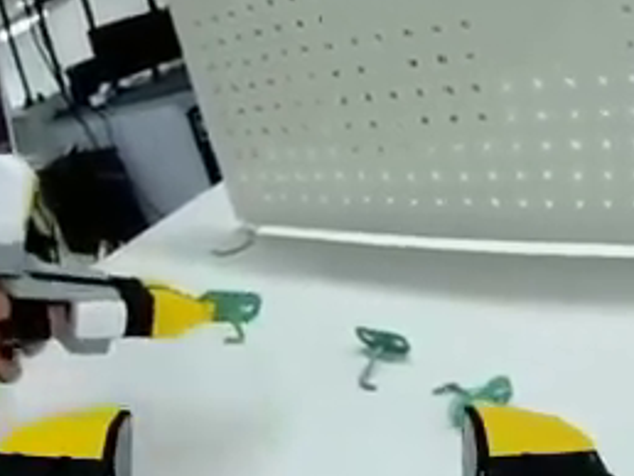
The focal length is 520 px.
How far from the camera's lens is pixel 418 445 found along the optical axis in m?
0.295

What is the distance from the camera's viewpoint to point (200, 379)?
403 millimetres

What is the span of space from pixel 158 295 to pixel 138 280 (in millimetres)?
23

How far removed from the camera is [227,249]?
0.606 m

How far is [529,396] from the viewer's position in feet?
0.992

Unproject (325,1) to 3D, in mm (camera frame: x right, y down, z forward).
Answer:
(9, -206, 420)

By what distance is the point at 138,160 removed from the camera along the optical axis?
8.230 ft

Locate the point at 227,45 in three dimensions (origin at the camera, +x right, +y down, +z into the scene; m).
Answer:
(-0.092, -0.198, 0.504)

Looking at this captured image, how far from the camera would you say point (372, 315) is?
1.409 feet

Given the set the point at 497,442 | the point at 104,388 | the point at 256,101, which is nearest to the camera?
the point at 497,442

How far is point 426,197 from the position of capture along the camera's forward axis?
474 millimetres

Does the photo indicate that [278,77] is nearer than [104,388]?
No

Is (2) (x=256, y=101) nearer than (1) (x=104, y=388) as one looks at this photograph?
No

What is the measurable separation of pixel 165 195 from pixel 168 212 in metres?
0.098

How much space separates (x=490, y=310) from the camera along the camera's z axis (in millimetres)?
390

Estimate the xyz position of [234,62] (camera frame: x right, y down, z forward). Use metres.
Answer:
(-0.085, -0.181, 0.511)

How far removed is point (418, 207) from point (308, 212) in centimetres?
13.2

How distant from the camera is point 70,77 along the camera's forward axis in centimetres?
262.4

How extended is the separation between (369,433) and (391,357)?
0.242 feet

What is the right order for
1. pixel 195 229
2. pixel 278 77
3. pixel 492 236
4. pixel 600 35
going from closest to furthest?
1. pixel 600 35
2. pixel 492 236
3. pixel 278 77
4. pixel 195 229

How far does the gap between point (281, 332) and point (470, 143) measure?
22.7 cm

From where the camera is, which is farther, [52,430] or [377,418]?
[377,418]

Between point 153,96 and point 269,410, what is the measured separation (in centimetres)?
231.1
